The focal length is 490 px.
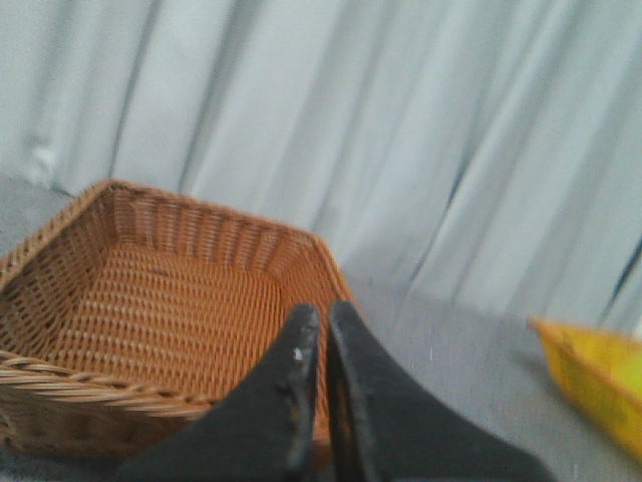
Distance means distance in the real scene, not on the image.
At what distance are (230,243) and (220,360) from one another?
0.589 ft

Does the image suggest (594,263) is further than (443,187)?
Yes

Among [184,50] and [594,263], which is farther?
[594,263]

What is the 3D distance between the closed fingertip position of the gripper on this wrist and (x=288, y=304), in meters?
0.37

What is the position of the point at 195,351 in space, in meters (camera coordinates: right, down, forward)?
(-0.093, 0.096, 0.365)

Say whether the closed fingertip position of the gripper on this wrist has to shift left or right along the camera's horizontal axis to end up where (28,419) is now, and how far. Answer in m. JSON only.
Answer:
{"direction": "left", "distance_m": 0.134}

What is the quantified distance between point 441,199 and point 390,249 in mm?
96

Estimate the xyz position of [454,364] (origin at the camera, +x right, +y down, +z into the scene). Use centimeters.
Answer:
(14.3, 15.3, 53.4)

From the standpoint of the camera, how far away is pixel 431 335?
1.918 ft

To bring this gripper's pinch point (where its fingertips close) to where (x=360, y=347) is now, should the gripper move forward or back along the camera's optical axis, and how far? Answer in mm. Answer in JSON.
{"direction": "back", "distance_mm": 28}

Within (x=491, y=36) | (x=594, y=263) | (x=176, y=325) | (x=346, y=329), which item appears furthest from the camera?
(x=594, y=263)

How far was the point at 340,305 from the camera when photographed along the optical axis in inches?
4.38

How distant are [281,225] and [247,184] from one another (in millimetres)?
107

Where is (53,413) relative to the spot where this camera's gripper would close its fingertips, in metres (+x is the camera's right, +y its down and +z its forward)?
(-0.121, 0.054, 0.110)

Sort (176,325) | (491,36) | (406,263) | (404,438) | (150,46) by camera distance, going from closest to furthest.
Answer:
1. (404,438)
2. (176,325)
3. (150,46)
4. (491,36)
5. (406,263)

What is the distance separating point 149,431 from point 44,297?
13.3cm

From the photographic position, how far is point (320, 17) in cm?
56.7

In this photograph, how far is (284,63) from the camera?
1.896ft

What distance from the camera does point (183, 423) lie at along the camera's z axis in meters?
0.23

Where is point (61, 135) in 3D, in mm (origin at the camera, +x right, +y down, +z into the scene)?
(-292, -96, 561)

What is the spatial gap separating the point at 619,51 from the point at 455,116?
0.24 m

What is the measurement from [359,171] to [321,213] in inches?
3.00

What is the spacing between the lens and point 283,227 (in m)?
0.54

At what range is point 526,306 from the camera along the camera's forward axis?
769 millimetres

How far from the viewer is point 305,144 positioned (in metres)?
0.62

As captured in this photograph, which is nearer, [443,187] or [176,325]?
[176,325]

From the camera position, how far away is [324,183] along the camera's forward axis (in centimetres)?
64.2
